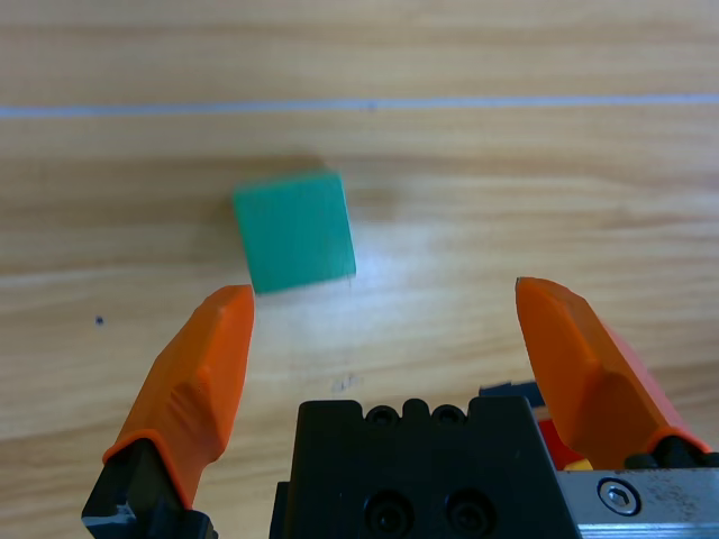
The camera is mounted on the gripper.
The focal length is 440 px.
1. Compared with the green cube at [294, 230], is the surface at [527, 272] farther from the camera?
yes
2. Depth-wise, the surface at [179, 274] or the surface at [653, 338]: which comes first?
surface at [179, 274]
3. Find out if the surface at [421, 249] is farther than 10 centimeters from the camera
yes
